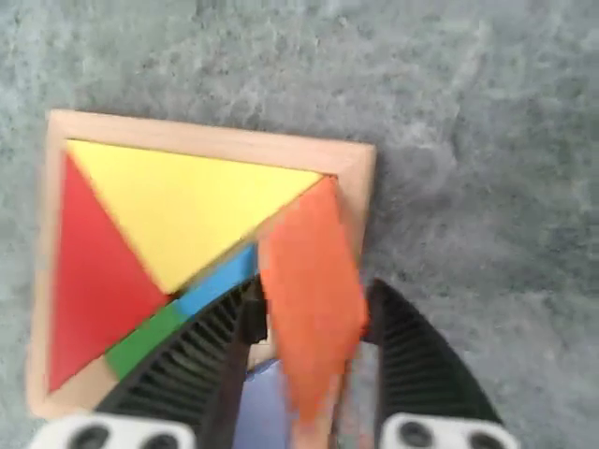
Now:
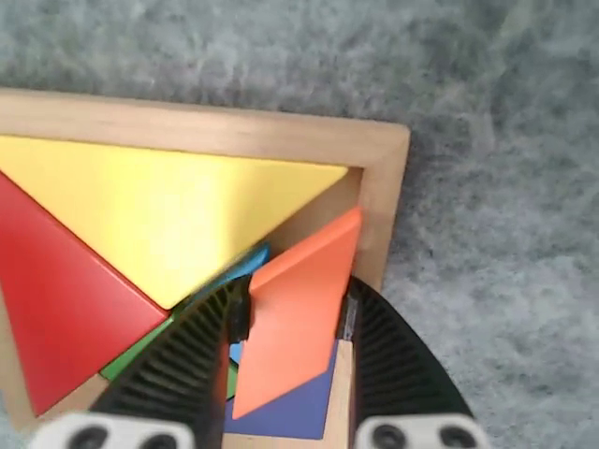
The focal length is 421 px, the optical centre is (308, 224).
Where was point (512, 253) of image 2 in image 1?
[483, 284]
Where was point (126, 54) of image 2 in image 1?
[187, 96]
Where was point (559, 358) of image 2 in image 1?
[548, 421]
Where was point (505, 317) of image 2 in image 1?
[483, 358]
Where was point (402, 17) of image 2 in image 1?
[378, 72]
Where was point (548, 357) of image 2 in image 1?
[536, 417]
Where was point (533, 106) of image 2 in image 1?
[489, 144]
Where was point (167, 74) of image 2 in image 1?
[210, 110]
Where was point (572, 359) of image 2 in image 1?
[563, 425]
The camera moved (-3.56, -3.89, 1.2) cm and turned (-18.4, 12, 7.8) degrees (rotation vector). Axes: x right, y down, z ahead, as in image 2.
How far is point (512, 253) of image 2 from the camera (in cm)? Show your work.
Same point in image 1: (483, 284)
Lens distortion: small
With the camera's turn undone = (483, 284) rotated by (18.4, -12, -7.8) degrees = (385, 130)
Shift in x = 385 - 512 = -127 px
Pixels from centre = 385 - 308 = 77 px
Depth = (focal length * move right - pixels from centre * move ahead) / shift = (421 * (-3.56) - 77 * 1.2) / (-127) = (-1498.76 - 92.4) / (-127) = -1591.16 / (-127) = 12.5 cm
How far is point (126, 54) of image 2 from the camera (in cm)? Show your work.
Same point in image 1: (187, 96)
Lens distortion: small
With the camera's turn undone = (187, 96) rotated by (18.4, -12, -7.8) degrees = (18, -67)
Shift in y = -67 - 54 = -121 px
Pixels from centre = -67 - 224 = -291 px
Depth = (focal length * move down - pixels from centre * move ahead) / shift = (421 * (-3.89) - (-291) * 1.2) / (-121) = (-1637.69 - (-349.2)) / (-121) = -1288.49 / (-121) = 10.6 cm
